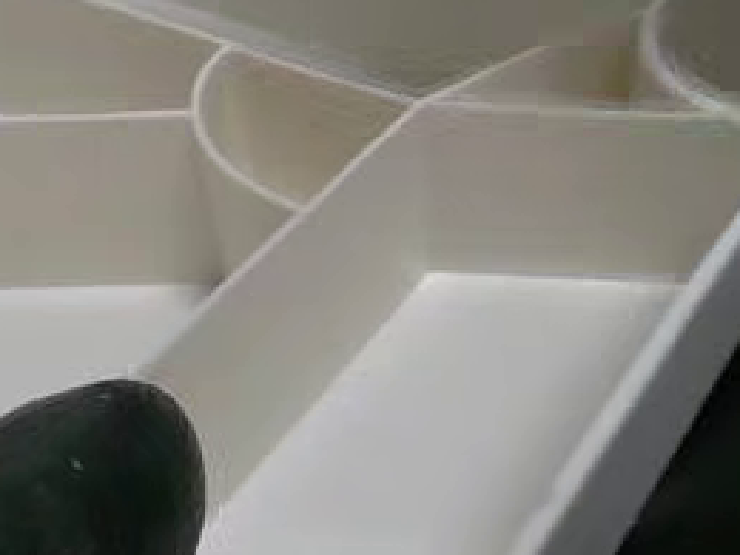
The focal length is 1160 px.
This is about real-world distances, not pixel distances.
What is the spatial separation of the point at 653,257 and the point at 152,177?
0.079 meters

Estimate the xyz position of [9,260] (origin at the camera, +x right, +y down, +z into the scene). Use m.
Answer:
(-0.058, -0.003, 0.191)

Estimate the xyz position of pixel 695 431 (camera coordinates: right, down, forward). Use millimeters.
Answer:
(47, 22, 164)

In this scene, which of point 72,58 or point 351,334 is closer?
point 351,334

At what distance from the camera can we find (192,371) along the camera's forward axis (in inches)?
5.50

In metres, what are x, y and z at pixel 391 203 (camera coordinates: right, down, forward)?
(0.003, -0.010, 0.169)

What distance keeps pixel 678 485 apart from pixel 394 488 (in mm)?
43

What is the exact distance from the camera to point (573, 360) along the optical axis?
0.155 m

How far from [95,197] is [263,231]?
0.101 ft

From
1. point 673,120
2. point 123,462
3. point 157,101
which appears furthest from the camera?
point 157,101

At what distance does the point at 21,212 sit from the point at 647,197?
0.324ft

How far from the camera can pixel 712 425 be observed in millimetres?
164

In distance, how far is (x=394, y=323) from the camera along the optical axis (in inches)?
6.48

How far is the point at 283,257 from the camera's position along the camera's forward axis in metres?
0.153

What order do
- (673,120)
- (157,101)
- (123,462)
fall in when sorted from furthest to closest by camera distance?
1. (157,101)
2. (673,120)
3. (123,462)

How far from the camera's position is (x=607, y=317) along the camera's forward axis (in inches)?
6.29

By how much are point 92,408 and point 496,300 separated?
8.8 centimetres

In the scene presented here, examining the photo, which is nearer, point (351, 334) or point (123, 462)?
point (123, 462)

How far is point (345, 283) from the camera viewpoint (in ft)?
0.533

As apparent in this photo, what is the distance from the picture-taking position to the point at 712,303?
0.470 feet

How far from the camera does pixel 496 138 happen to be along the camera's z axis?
17.1 cm
